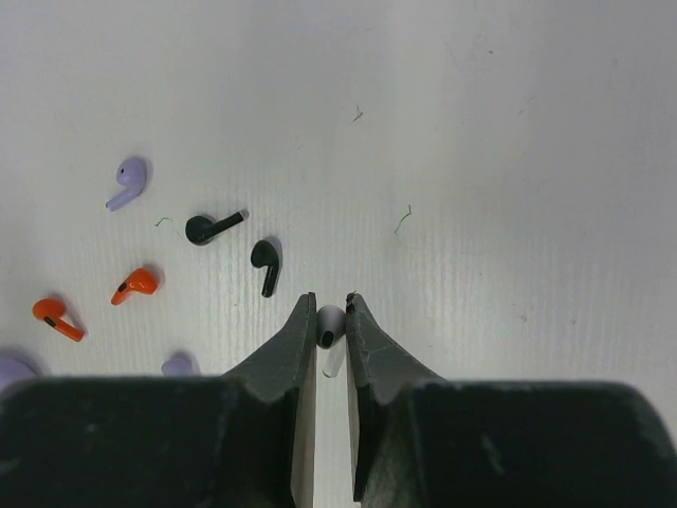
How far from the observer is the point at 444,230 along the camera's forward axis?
0.219 metres

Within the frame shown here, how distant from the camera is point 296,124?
21.8 centimetres

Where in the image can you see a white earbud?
(330, 325)

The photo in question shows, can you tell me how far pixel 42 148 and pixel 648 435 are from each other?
0.290 meters

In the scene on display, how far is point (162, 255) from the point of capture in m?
0.238

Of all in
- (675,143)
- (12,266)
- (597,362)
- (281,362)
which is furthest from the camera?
(12,266)

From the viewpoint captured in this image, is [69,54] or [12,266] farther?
[12,266]

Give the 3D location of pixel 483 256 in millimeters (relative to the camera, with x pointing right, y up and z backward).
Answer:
(77, -1, -219)

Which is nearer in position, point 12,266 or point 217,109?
point 217,109

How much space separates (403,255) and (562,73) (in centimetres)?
11.8

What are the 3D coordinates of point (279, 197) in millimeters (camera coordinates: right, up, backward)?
(-32, 32, -225)

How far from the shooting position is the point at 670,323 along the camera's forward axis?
0.214 metres

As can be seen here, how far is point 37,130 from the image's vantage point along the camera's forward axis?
0.765ft

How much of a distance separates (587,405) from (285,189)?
0.203 m

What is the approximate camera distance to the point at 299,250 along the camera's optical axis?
0.229 meters

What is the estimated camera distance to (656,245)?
0.209 meters

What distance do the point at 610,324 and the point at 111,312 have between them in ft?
0.929

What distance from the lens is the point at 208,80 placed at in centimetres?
21.9
